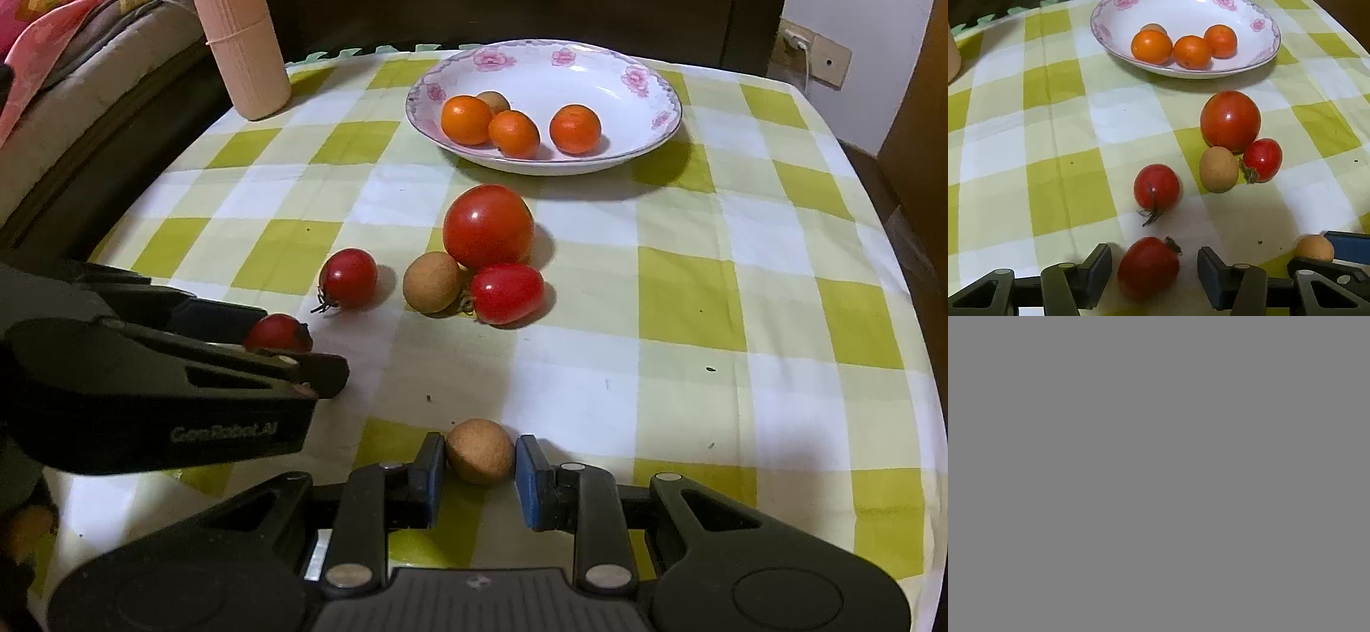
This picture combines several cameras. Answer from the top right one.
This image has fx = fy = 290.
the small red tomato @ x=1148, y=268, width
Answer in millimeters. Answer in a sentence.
The small red tomato @ x=1148, y=268 measures 31 millimeters across.
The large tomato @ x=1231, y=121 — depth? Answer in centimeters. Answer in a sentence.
From where the picture was taken, the large tomato @ x=1231, y=121 is about 18.6 centimeters away.
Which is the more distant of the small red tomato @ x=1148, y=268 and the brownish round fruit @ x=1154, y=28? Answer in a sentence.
As for the small red tomato @ x=1148, y=268 and the brownish round fruit @ x=1154, y=28, the farther away is the brownish round fruit.
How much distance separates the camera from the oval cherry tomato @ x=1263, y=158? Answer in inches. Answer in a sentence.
The distance from the camera to the oval cherry tomato @ x=1263, y=158 is 7.3 inches.
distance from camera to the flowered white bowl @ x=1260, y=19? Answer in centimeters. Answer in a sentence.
From the viewpoint of this photo, the flowered white bowl @ x=1260, y=19 is 26.4 centimeters away.
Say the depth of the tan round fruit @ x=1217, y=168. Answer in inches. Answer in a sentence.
The tan round fruit @ x=1217, y=168 is at a depth of 7.2 inches.
